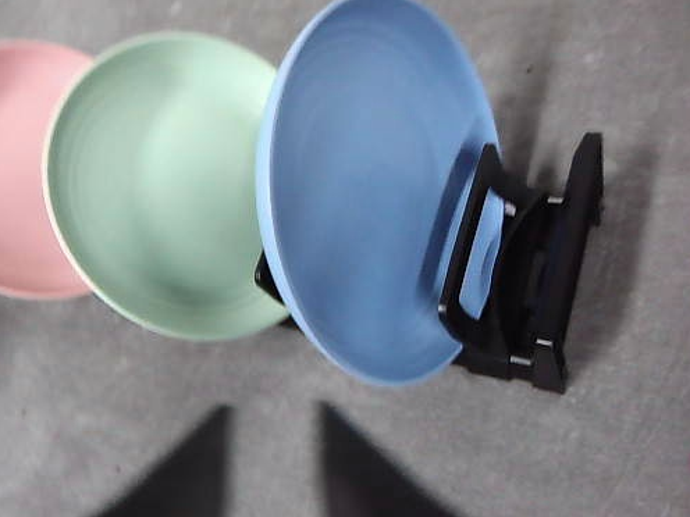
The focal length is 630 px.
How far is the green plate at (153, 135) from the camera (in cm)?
39.1
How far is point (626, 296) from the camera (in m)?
0.355
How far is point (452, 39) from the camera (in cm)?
33.6
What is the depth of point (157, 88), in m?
0.410
